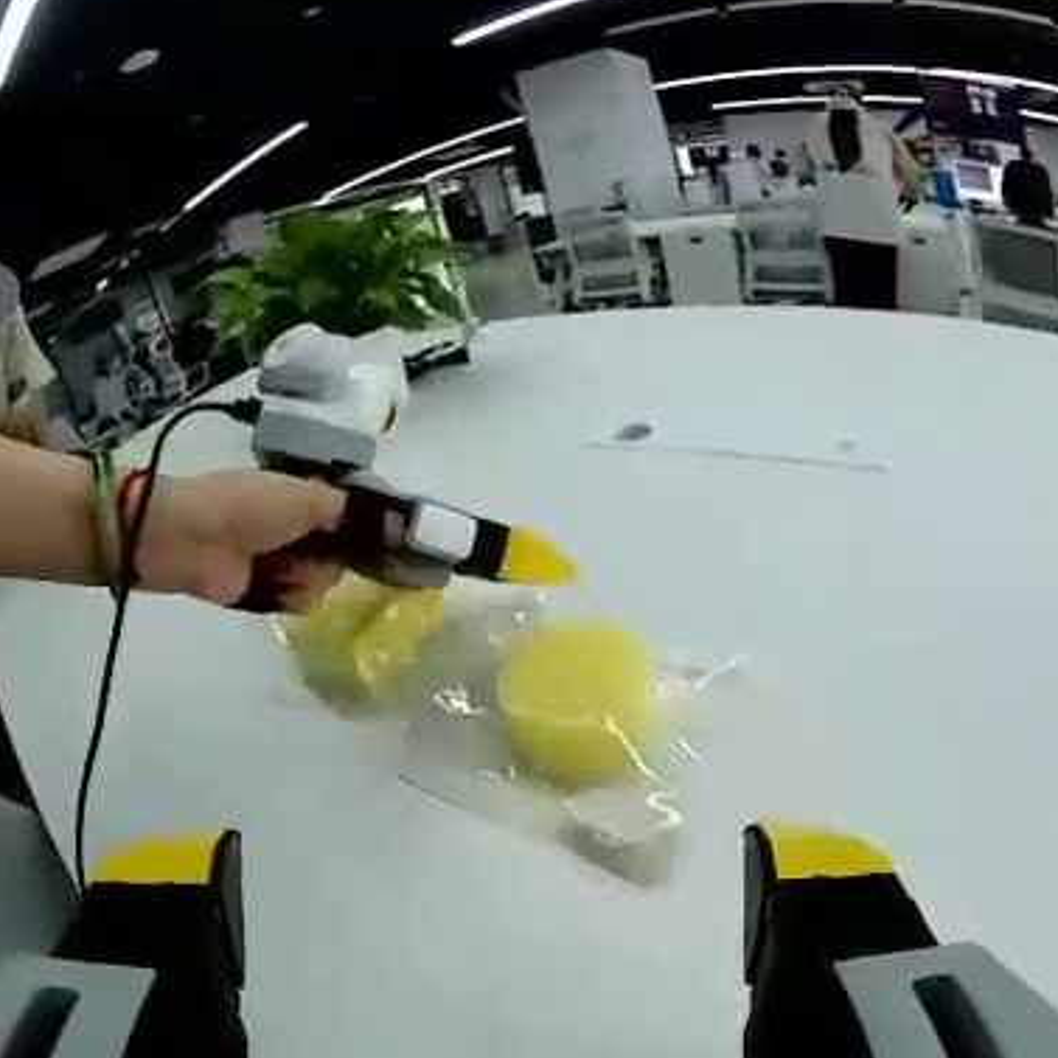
**In photo terms, if a rope tied to the green potted plant is pulled leftwards, does the green potted plant move away from the centre or toward the centre?**
away from the centre

**As the camera sees it, on which side, right or left, is the green potted plant free to be touched without a sideways swipe also catching the rounder deep yellow block at <579, 686>?**
left

**Looking from the bottom of the picture upward, is the green potted plant seen earlier than the rounder deep yellow block at <579, 686>?**
no

**If this image loads line by line from the bottom up, which of the rounder deep yellow block at <579, 686> or the green potted plant appears on screen first?**
the rounder deep yellow block

